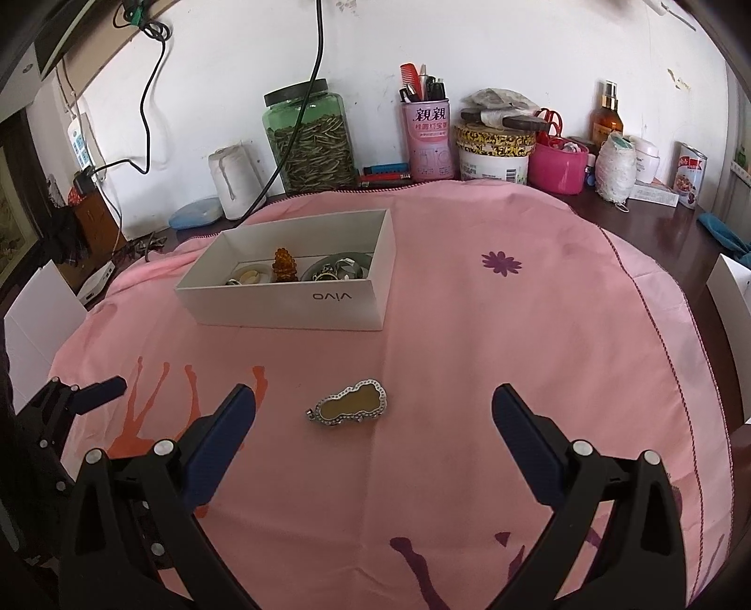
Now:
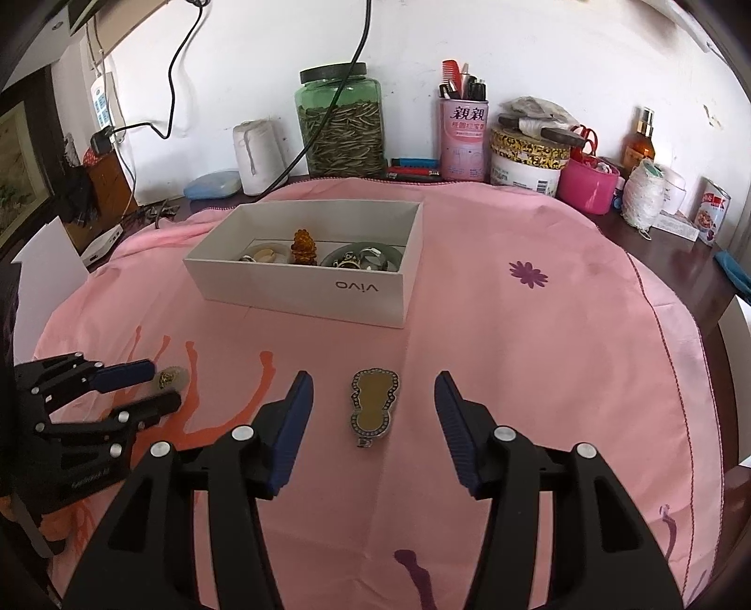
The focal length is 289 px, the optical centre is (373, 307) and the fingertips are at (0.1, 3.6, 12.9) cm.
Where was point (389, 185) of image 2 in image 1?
[361, 194]
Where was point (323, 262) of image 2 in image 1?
[303, 277]
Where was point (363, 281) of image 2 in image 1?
[337, 291]
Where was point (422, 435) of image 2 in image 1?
[405, 429]
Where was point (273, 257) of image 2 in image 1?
[258, 278]
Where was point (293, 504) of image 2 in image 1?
[287, 503]
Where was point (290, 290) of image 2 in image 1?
[273, 307]
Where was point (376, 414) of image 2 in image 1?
[360, 414]
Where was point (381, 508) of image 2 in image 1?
[372, 500]
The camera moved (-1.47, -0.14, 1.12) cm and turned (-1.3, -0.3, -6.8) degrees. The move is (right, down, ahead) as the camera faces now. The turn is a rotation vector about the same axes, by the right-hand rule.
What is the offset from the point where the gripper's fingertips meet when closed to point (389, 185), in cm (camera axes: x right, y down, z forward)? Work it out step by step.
Same point in image 1: (361, 194)
Lens distortion: small
Without the rotation = (361, 194) rotated by (1.3, 0.3, 6.8) degrees = (376, 186)
Shift in x = 376 - 389 = -13 px
Pixels from centre = 376 - 373 = 3 px
Depth = (focal length * move right - pixels from centre * move ahead) / shift = (289 * (-1.47) - 3 * 1.12) / (-13) = (-424.83 - 3.36) / (-13) = -428.19 / (-13) = 32.9 cm
Right of the camera ~ 2.0 cm
Down from the camera ~ -14.9 cm
Offset = (right, down, depth) - fingertips = (2.0, -14.9, 32.9) - (0.1, 3.6, 12.9) = (1.9, -18.5, 20.0) cm
Is that point where the fingertips would close? no
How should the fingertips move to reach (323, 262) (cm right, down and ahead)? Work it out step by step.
Same point in image 1: (303, 277)
Lens distortion: too large to triangulate
Estimated depth ~ 23.3 cm
Right of the camera = (x - centre x) * depth / focal length = (323 - 373) * 23.3 / 289 = -4.0 cm
Down from the camera = (y - centre y) * depth / focal length = (262 - 307) * 23.3 / 289 = -3.6 cm
Offset = (right, down, depth) - fingertips = (-4.0, -3.6, 23.3) - (0.1, 3.6, 12.9) = (-4.1, -7.2, 10.4) cm
Is that point where the fingertips would close? no
